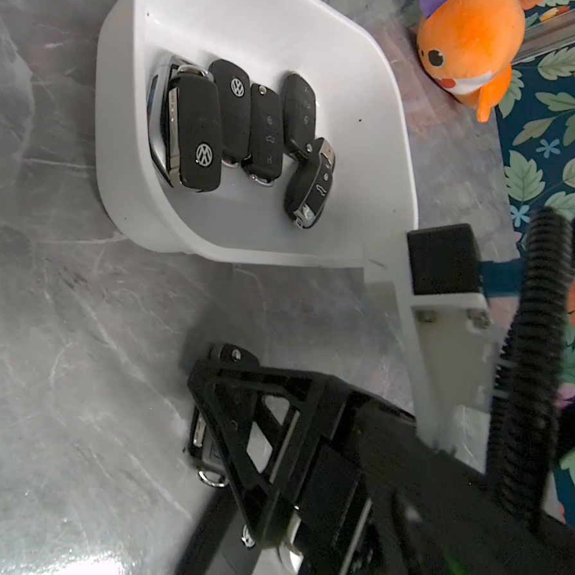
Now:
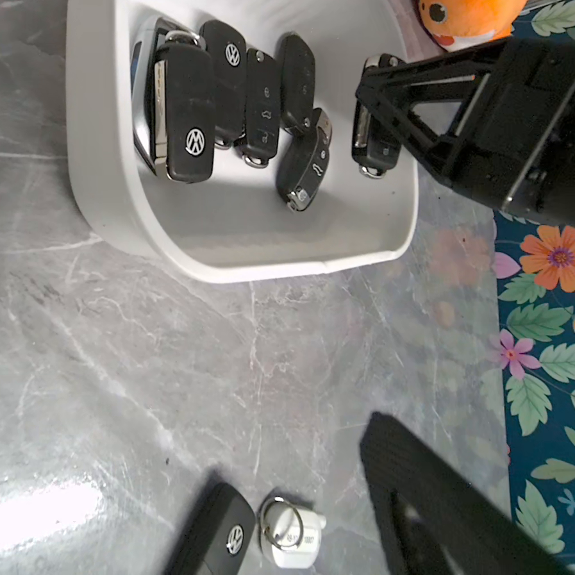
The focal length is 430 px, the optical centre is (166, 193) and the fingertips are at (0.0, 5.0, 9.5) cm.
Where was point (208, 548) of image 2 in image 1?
[222, 536]
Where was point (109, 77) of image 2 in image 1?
[129, 97]
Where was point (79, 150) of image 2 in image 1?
[105, 160]
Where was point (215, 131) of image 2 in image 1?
[222, 150]
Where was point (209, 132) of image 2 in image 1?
[216, 148]
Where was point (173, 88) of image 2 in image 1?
[184, 109]
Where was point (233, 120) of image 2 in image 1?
[239, 142]
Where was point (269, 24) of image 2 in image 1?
[271, 64]
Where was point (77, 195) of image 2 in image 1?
[103, 198]
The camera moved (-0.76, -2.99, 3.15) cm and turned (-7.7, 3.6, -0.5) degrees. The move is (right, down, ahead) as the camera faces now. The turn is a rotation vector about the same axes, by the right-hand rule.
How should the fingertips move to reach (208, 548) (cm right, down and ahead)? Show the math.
Same point in image 1: (222, 536)
Lens distortion: small
Without the rotation = (222, 536) rotated by (7.7, -3.6, 0.5) degrees = (188, 449)
Disparity in y = 449 - 548 = -99 px
Pixels from centre = 449 - 193 = 256 px
Depth = (focal length · move down - pixels from centre · move ahead) / disparity = (430 · (-2.99) - 256 · 3.15) / (-99) = (-1285.7 - 806.4) / (-99) = -2092.1 / (-99) = 21.1 cm
Right of the camera ≈ 2.1 cm
Down from the camera ≈ 16.4 cm
From the fingertips = (right, down, depth) - fingertips = (2.1, 16.4, 21.1) - (0.0, 5.0, 9.5) = (2.1, 11.4, 11.6) cm
If I closed now, would that point be between the fingertips? no
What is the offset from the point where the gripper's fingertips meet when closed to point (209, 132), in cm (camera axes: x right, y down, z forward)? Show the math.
Same point in image 1: (216, 148)
Lens distortion: small
Without the rotation = (216, 148) rotated by (7.7, -3.6, 0.5) degrees = (190, 89)
Disparity in y = 89 - 132 = -43 px
Pixels from centre = 89 - 193 = -104 px
Depth = (focal length · move down - pixels from centre · move ahead) / disparity = (430 · (-2.99) - (-104) · 3.15) / (-43) = (-1285.7 - (-327.6)) / (-43) = -958.1 / (-43) = 22.3 cm
Right of the camera ≈ 2.2 cm
Down from the camera ≈ -3.0 cm
From the fingertips = (right, down, depth) - fingertips = (2.2, -3.0, 22.3) - (0.0, 5.0, 9.5) = (2.2, -8.0, 12.8) cm
If I closed now, would that point be between the fingertips? no
